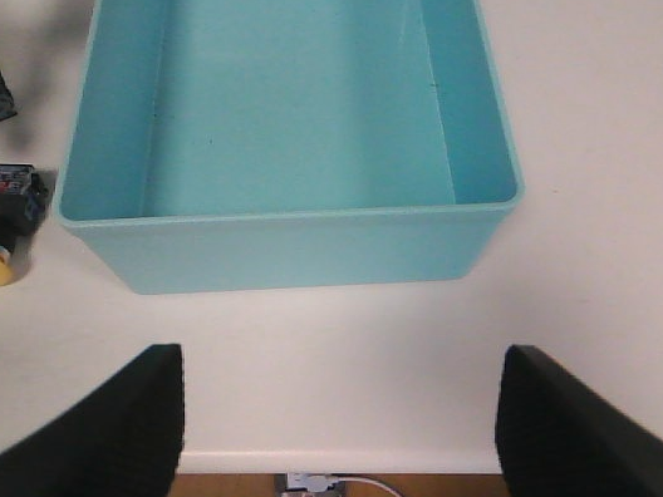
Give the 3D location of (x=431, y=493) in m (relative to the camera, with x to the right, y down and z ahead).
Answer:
(0.201, 0.495, 1.258)

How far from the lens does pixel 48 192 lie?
442mm

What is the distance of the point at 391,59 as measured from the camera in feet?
1.609

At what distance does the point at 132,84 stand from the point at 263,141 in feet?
0.316

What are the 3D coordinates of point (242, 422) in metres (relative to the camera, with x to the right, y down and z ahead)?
(-0.052, 0.102, 0.366)

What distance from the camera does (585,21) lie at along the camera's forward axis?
1.703 ft

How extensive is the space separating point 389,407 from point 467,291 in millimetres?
92

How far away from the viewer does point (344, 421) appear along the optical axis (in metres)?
0.365

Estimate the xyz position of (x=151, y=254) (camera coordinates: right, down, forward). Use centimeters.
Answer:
(-9.9, 0.3, 34.3)

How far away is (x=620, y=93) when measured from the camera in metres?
0.482

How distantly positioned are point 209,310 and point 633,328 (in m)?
0.268

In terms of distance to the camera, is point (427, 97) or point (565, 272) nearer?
point (565, 272)

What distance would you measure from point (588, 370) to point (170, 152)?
0.316m

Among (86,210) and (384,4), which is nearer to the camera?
(86,210)

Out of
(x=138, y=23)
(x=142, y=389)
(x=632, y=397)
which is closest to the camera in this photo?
(x=142, y=389)

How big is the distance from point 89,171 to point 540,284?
0.285 metres

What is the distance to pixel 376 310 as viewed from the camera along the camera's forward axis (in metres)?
0.398

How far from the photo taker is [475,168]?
14.97 inches

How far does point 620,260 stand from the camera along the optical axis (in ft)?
1.348

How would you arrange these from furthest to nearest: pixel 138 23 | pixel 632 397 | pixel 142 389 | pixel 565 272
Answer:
pixel 138 23, pixel 565 272, pixel 632 397, pixel 142 389

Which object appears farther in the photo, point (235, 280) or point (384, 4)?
point (384, 4)

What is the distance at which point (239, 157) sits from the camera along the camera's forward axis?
446mm

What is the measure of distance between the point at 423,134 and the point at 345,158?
62 mm
